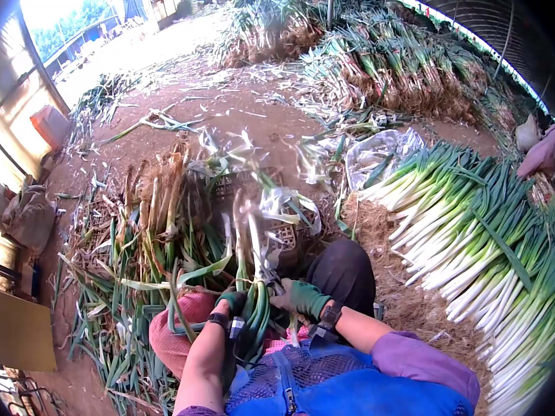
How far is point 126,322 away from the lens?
63.7 cm

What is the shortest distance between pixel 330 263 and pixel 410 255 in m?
0.49

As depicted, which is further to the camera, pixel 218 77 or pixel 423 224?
pixel 218 77

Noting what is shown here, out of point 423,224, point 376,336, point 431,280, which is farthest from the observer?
point 423,224

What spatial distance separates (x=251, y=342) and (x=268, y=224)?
0.43 metres

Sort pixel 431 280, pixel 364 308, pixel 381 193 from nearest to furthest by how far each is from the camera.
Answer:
pixel 364 308
pixel 431 280
pixel 381 193

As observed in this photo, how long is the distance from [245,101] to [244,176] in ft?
3.15

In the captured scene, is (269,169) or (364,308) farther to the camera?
(269,169)

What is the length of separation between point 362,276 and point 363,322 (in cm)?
12.3

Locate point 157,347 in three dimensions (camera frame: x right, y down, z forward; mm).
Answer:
(-284, 334, 369)

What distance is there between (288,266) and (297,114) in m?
1.07

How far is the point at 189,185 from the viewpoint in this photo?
80.4 centimetres

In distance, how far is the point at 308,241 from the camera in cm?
99.2

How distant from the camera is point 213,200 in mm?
881

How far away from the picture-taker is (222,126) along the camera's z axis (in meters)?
1.37

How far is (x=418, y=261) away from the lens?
0.72m

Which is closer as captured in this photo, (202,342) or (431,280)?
(202,342)

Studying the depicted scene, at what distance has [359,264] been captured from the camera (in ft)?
1.55

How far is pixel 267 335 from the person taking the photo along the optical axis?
560mm

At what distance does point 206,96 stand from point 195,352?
6.154 ft

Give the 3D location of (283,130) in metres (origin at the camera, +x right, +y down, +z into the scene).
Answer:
(0.046, -0.521, 1.360)

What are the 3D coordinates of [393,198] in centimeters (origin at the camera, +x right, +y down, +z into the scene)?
(53.3, -4.7, 88.1)

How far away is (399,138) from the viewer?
133.3 cm
